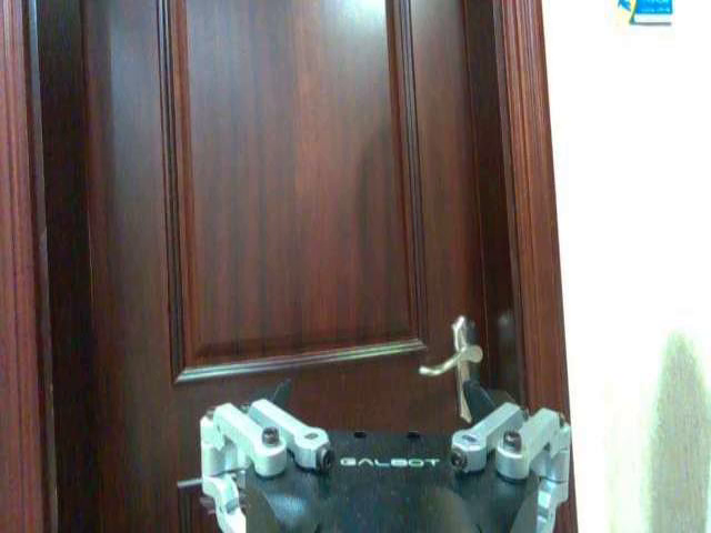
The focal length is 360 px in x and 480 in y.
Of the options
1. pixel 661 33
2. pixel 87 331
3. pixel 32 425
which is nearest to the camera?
pixel 32 425

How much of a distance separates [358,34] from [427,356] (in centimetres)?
45.7

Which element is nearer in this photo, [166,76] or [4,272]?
[4,272]

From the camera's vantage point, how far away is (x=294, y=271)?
0.62m

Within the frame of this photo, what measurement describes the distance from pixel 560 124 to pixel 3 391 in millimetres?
852

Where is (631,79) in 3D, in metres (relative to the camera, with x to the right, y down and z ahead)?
(0.474, -0.249, 0.635)

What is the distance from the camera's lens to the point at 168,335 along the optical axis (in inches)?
22.96

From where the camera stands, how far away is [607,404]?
1.963ft

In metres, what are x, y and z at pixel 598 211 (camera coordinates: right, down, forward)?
(0.401, -0.073, 0.613)

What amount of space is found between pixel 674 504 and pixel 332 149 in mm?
738

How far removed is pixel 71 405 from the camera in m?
0.50

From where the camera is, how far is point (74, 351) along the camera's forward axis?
51.5 centimetres

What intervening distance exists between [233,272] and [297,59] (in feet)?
0.99

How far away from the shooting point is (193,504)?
1.892 ft

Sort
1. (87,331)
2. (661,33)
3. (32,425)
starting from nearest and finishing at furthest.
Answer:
1. (32,425)
2. (87,331)
3. (661,33)

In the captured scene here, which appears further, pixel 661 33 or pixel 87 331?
pixel 661 33

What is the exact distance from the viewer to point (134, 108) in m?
0.59

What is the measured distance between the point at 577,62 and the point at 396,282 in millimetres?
420

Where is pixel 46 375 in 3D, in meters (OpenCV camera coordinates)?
(-0.413, 0.106, 0.469)

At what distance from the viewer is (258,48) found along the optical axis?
63.2 cm

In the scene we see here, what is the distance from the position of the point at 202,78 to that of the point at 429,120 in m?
0.40

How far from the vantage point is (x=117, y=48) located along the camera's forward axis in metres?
0.59
